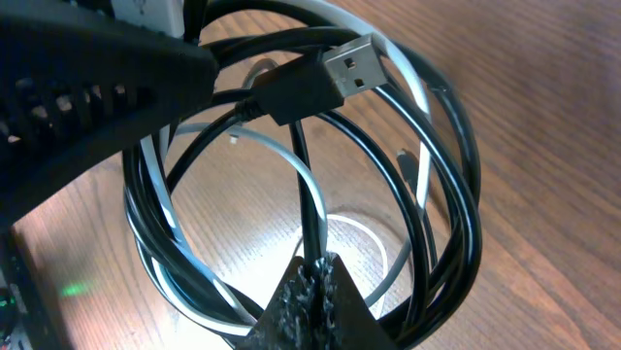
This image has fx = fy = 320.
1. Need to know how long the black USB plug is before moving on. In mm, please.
I make the black USB plug about 33 millimetres.
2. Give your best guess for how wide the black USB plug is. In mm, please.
It's about 15 millimetres across.
